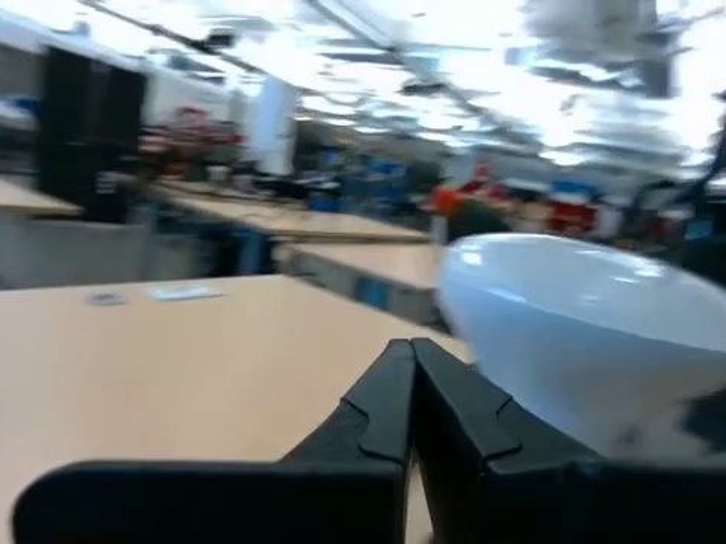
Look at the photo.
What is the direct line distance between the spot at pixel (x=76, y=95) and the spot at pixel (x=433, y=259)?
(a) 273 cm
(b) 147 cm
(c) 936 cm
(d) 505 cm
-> (a)
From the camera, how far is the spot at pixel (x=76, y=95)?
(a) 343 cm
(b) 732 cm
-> (a)
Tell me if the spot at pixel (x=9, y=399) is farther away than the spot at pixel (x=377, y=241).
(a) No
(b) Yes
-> (a)
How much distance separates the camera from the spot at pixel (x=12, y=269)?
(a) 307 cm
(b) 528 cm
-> (a)
